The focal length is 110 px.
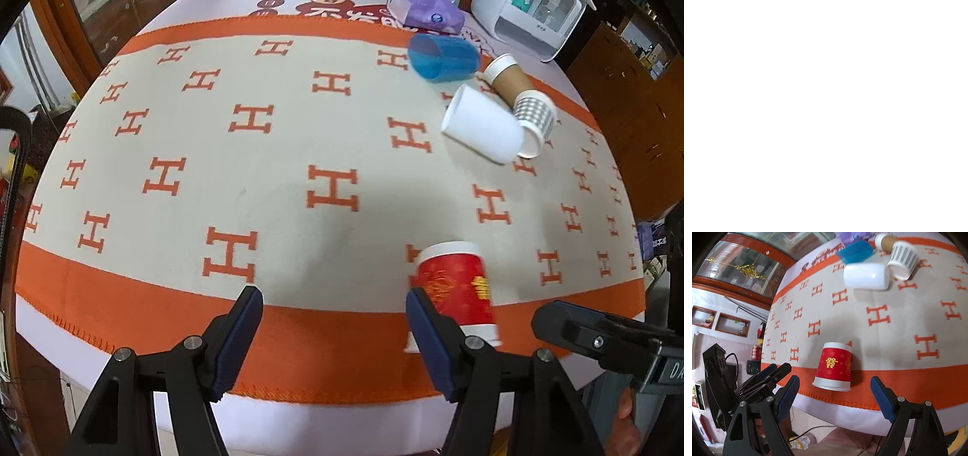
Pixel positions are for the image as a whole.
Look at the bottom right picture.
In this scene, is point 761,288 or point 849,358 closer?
point 849,358

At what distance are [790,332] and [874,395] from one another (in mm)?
353

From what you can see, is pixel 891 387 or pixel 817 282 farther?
pixel 817 282

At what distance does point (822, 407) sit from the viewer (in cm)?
23.9

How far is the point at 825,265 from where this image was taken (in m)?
0.333

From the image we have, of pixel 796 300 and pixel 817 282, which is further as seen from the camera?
pixel 796 300

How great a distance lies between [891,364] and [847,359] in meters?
0.080

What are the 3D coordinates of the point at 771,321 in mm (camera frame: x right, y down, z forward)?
(-362, -171, 518)

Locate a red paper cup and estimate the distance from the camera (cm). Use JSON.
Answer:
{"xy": [834, 368], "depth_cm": 16.9}

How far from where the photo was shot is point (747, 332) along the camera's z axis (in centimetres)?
125.2

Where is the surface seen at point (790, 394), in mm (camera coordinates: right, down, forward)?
(-43, 43, 91)

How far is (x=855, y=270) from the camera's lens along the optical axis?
0.175 m

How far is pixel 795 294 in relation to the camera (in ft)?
1.335

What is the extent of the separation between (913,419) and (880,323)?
20.2 centimetres

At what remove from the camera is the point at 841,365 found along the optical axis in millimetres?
172

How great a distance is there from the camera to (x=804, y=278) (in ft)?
1.316

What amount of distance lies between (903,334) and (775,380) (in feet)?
0.770

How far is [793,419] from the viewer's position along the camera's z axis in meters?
1.454
